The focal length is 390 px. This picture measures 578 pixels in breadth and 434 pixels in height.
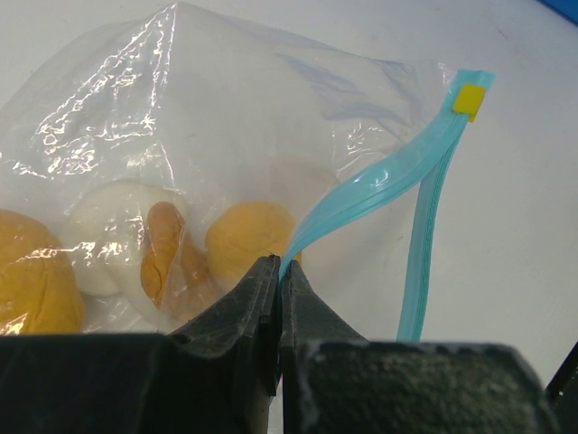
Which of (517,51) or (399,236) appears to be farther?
(517,51)

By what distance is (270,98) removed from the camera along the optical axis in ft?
0.976

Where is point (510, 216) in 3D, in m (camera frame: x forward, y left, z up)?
(0.302, -0.173, 0.000)

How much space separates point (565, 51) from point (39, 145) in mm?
459

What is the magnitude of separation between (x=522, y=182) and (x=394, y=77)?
0.444 feet

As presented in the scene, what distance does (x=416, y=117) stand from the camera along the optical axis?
0.313 m

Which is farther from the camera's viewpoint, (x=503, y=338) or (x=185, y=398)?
(x=503, y=338)

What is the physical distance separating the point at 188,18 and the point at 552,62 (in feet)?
1.086

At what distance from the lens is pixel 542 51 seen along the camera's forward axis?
0.366 meters

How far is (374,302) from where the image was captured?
26.5 cm

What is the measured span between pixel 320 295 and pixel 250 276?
0.481ft

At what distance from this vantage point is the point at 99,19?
0.303 m

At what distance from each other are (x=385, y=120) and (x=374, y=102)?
0.72 inches

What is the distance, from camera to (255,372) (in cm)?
7.8

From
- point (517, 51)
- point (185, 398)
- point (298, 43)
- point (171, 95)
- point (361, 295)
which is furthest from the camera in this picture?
point (517, 51)

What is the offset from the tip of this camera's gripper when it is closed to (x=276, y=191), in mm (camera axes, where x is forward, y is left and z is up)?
(127, 6, 36)

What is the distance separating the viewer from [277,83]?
0.992ft

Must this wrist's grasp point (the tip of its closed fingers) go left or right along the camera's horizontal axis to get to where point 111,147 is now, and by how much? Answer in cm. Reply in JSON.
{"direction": "left", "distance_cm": 11.9}

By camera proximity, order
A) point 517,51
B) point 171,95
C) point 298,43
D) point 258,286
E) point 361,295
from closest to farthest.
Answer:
point 258,286, point 361,295, point 171,95, point 298,43, point 517,51

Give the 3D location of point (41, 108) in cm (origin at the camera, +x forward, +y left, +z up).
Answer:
(26.9, 16.9, 7.4)

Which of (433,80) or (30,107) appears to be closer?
(30,107)

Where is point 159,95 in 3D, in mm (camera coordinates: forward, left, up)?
(285, 94, 88)

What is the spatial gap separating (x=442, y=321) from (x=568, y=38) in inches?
12.50

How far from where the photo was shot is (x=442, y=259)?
0.282 meters

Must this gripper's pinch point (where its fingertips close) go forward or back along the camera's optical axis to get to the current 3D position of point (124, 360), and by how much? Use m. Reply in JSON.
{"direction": "back", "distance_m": 0.117}

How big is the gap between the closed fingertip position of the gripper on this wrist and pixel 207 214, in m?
0.125

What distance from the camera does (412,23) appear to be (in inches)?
13.82
